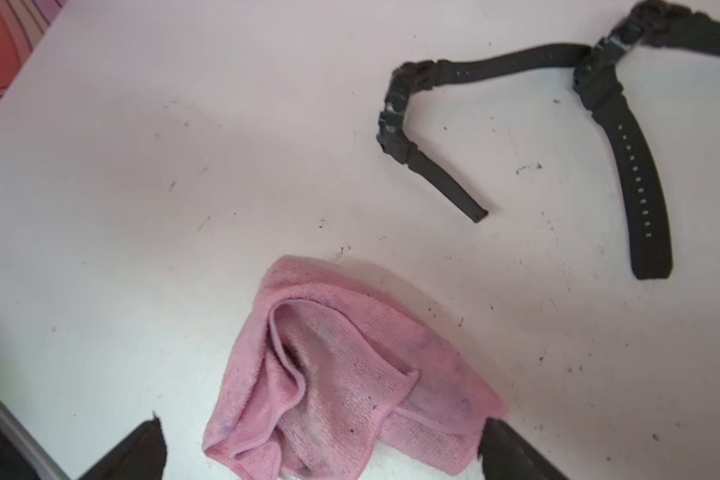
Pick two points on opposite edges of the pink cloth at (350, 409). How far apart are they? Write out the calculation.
Real size: about 15.8 cm
Opposite edges: (231, 353), (467, 464)
Apparent size = sqrt((467 - 231)^2 + (464 - 353)^2) = 261 px
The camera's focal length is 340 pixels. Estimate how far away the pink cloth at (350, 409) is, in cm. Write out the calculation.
Depth = focal length * real size / apparent size = 340 * 15.8 / 261 = 20.6 cm
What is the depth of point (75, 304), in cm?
32.4
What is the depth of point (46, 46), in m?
0.461
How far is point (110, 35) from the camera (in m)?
0.429
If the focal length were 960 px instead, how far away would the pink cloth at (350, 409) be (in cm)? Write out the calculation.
Depth = focal length * real size / apparent size = 960 * 15.8 / 261 = 58.1 cm
